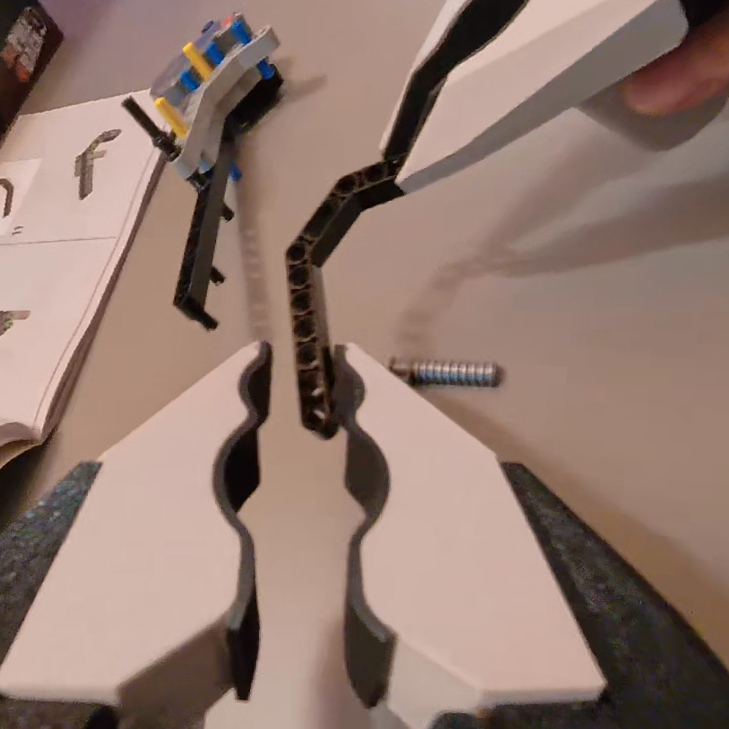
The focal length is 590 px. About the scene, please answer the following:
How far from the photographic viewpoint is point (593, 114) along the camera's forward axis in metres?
0.15

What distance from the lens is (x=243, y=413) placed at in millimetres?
105

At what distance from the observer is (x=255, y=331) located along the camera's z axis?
0.22 m

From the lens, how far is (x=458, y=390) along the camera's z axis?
18.7 cm

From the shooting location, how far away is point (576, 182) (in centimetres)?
21.3

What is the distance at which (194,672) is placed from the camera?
6.3 cm

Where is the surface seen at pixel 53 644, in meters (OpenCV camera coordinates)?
(-0.036, 0.032, 0.062)

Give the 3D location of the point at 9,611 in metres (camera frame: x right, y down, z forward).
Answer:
(-0.044, 0.030, 0.065)

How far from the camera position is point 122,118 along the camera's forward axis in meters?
0.31

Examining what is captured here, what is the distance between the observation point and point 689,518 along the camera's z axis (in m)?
0.15

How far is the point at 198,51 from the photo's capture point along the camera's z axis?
264mm
